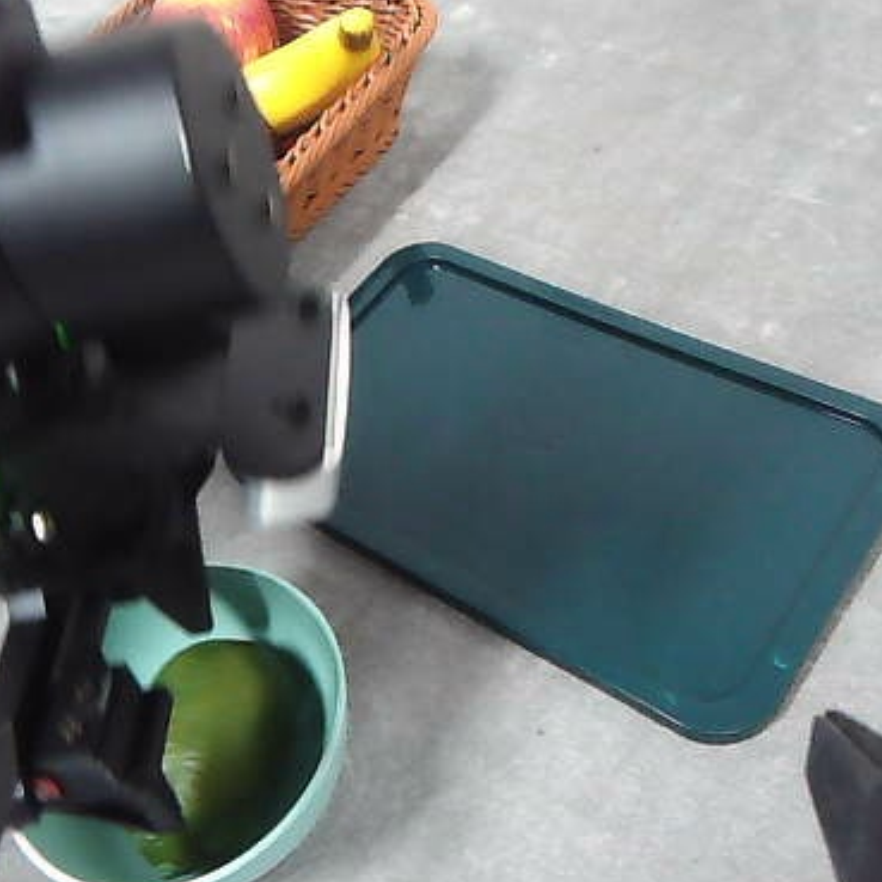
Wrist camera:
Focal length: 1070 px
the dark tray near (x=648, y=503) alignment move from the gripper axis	9.5 cm to the right, then 9.0 cm down
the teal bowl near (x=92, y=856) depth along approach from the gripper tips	17.9 cm
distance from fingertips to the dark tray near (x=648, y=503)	32.5 cm
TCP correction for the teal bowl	10.4 cm to the left, then 16.5 cm down
